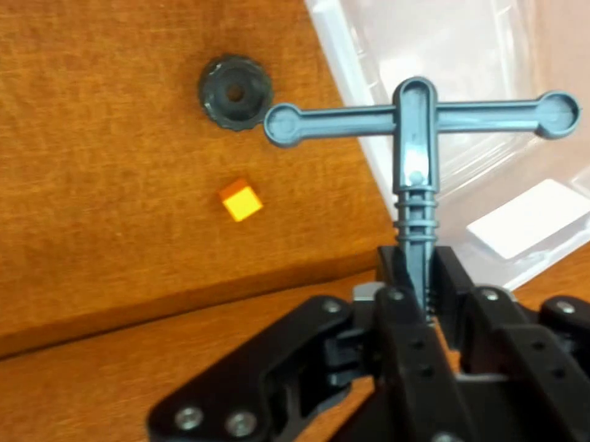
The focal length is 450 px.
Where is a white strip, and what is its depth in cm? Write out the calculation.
Location: (549, 206)
Edge pixels: (486, 244), (575, 191)
Span in pixels = sqrt((575 - 486)^2 + (244 - 191)^2) = 104 px
Real span: about 11.4 cm
Depth = focal length * real span / span in pixels = 450 * 11.4 / 104 = 49.3 cm
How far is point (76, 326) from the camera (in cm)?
41.3
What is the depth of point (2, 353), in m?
0.399
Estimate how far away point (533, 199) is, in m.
0.485
